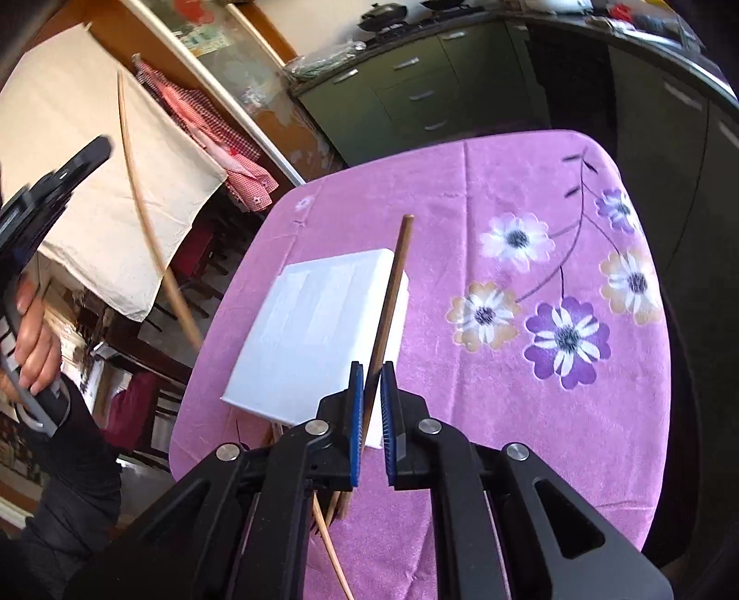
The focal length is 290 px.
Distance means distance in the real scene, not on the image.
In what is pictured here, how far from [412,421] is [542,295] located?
17.8cm

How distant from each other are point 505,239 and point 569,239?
65 mm

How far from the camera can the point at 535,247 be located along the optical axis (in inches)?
8.78

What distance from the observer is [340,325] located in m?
0.208

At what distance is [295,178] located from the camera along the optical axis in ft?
3.896

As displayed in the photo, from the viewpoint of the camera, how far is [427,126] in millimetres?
1456

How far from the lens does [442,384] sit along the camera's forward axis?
0.689 ft

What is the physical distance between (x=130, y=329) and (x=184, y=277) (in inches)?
20.08

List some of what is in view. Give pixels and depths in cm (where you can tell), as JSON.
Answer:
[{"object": "caddy", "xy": [314, 323], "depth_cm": 22.1}, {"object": "darker chopstick", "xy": [393, 286]}, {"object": "pink floral cloth", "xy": [508, 194], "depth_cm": 26.7}]

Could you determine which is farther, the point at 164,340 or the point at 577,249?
the point at 164,340

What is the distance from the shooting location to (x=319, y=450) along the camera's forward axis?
7.4cm

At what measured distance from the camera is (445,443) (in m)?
0.071

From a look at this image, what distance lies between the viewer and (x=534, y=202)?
24.5 cm

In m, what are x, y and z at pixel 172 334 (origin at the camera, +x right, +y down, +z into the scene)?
(-1.874, 0.286, 2.273)

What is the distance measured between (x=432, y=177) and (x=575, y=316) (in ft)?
0.828

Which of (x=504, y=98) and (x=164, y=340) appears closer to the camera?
(x=504, y=98)

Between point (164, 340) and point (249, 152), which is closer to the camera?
point (249, 152)

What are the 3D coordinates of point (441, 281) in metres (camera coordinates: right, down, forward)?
(0.069, -0.022, 0.257)
